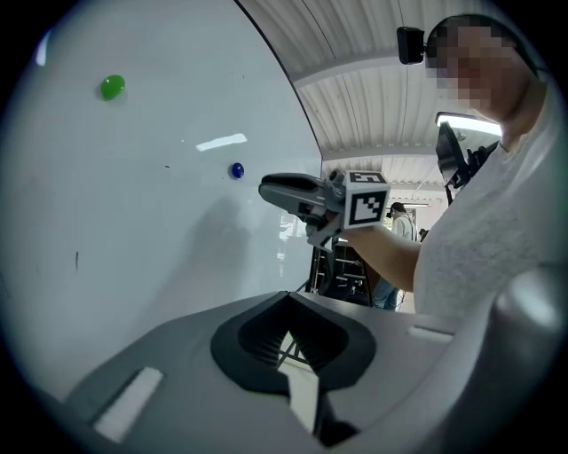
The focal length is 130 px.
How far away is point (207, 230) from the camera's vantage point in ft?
0.666

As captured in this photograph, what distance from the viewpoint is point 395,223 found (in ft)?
3.882

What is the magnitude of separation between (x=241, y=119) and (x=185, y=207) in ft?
0.718

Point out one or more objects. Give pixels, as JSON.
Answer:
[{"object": "green magnet", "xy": [112, 85]}]

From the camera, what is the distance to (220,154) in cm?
20.8

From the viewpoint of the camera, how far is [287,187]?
198 mm

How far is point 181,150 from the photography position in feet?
0.473

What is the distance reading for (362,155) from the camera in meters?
2.222

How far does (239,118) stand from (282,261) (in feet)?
1.440

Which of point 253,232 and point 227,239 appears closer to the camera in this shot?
point 227,239

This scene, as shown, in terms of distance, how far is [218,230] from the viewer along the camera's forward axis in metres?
0.225

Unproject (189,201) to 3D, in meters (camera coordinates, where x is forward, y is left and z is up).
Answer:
(0.170, 0.140, 0.035)

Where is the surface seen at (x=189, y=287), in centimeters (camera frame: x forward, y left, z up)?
(17.4, 15.1, -9.8)

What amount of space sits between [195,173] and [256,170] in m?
0.159

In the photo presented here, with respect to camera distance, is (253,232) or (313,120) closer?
(253,232)

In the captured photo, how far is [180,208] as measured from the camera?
0.521 ft

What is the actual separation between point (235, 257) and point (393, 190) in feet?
15.400

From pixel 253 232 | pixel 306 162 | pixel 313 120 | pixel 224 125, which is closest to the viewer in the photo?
pixel 224 125
